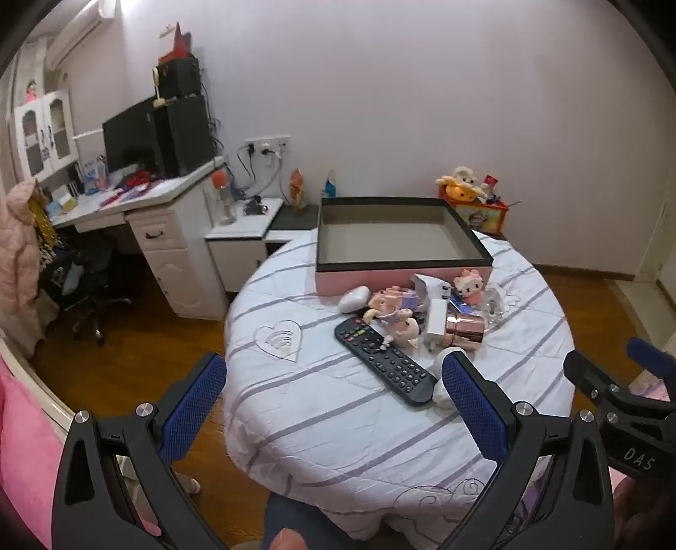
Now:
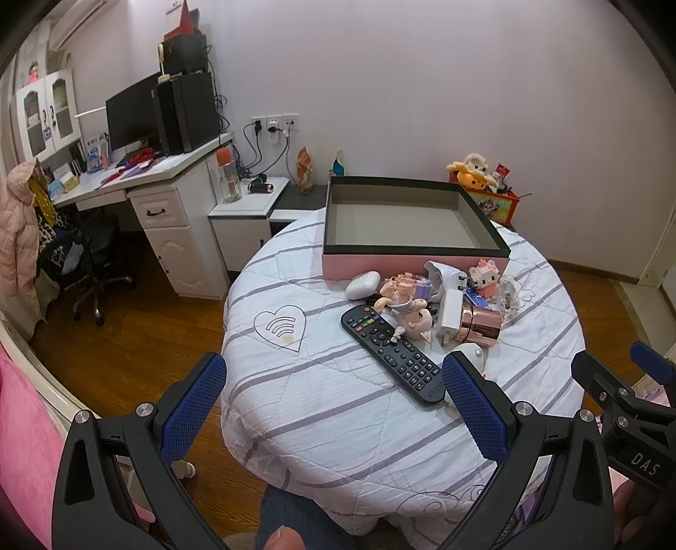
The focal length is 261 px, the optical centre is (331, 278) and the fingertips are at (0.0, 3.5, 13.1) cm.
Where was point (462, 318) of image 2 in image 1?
[447, 325]
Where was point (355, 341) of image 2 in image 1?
[347, 350]
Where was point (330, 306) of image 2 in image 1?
[324, 319]
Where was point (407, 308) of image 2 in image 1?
[394, 318]
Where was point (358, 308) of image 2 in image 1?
[350, 321]
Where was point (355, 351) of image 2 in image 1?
[348, 360]
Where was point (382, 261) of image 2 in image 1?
[372, 276]
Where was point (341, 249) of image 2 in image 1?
[333, 267]
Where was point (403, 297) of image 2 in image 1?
[390, 307]
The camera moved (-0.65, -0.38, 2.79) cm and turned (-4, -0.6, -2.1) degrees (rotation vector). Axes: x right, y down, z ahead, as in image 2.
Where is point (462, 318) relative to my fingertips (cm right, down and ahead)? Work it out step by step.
In image 1: (447, 325)
Lens distortion: too large to triangulate
Depth by eye ≈ 26.7 cm
Right of the camera ≈ 14.9 cm
Down from the camera ≈ 4.6 cm
From the fingertips = (right, down, depth) - fingertips = (14.9, 4.6, 26.7) - (0.0, 3.5, 13.1) = (14.9, 1.1, 13.6) cm
Between the fingers? no
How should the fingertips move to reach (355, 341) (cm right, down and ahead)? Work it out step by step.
In image 1: (347, 350)
Lens distortion: too large to triangulate
Depth by eye ≈ 29.0 cm
Right of the camera ≈ 2.6 cm
Down from the camera ≈ 7.2 cm
From the fingertips = (right, down, depth) - fingertips = (2.6, 7.2, 29.0) - (0.0, 3.5, 13.1) = (2.6, 3.7, 15.9) cm
Between the fingers? no
